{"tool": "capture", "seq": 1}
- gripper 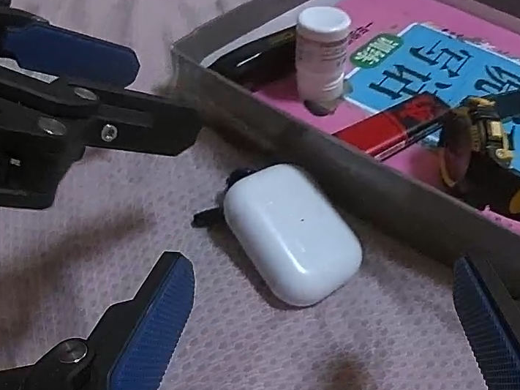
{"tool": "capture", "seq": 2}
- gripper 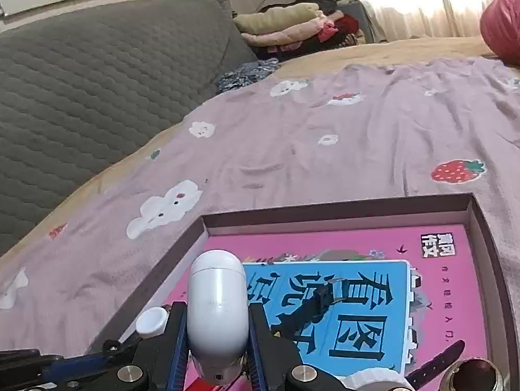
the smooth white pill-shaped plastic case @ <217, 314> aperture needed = 20 millimeters
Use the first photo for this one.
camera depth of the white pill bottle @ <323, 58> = 222 millimeters
